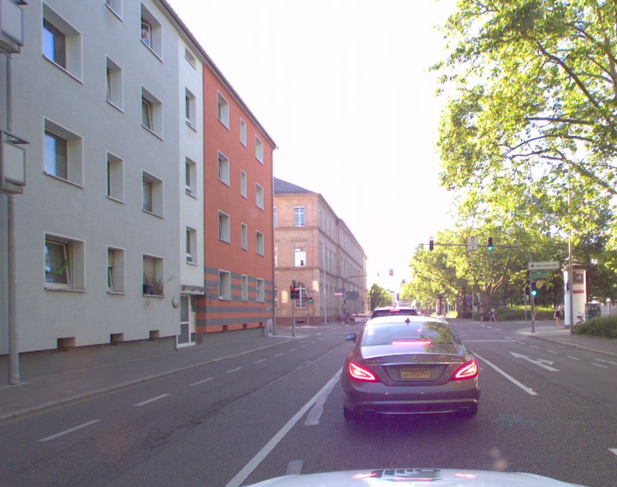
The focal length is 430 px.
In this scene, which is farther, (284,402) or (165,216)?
(165,216)

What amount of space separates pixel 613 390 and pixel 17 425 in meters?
9.79

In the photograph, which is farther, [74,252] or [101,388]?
[74,252]

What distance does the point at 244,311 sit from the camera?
2361cm

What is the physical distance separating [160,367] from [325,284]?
36432 mm

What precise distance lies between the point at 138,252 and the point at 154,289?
144 centimetres

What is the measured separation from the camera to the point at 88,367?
1297cm

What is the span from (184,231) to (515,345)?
14028 millimetres

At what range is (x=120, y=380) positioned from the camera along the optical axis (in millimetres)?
10726

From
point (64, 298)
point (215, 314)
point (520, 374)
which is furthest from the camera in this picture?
point (215, 314)

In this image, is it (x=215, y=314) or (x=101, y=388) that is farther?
(x=215, y=314)

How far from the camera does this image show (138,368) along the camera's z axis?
12.6m

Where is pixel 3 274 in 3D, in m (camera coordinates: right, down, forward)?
(-6.26, 0.78, 10.69)

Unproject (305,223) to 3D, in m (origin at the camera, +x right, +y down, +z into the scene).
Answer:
(0.14, -1.93, 46.61)

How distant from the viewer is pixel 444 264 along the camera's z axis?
62.6 m

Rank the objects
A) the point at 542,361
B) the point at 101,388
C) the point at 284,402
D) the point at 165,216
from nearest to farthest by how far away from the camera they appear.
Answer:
the point at 284,402
the point at 101,388
the point at 542,361
the point at 165,216

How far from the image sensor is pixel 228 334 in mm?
21841

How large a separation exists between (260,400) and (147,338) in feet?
28.8

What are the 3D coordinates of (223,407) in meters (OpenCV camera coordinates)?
(-1.38, 2.74, 7.39)

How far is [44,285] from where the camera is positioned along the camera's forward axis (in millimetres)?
11637

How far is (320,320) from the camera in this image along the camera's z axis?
44569 mm

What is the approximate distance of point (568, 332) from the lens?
21.6 metres

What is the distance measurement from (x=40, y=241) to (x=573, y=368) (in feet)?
43.4
